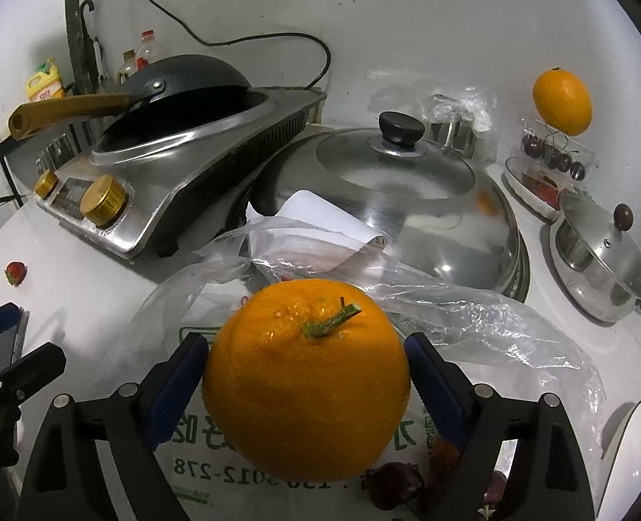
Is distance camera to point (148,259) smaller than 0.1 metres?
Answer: No.
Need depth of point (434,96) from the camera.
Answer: 0.305 metres.
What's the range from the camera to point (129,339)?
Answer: 0.162 metres.
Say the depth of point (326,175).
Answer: 0.209 metres.
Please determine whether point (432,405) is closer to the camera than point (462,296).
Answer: Yes.
